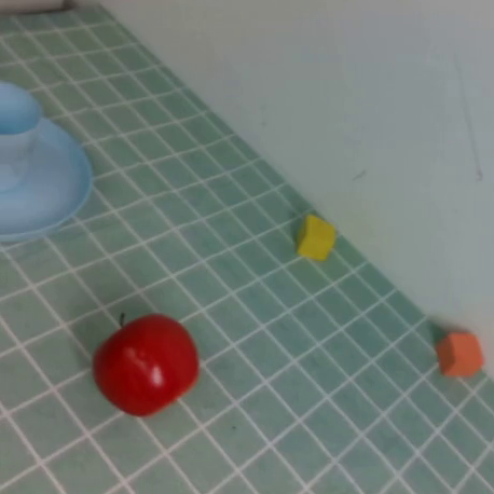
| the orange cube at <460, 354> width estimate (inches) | 1.9 |
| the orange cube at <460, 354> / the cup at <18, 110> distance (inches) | 20.3 |
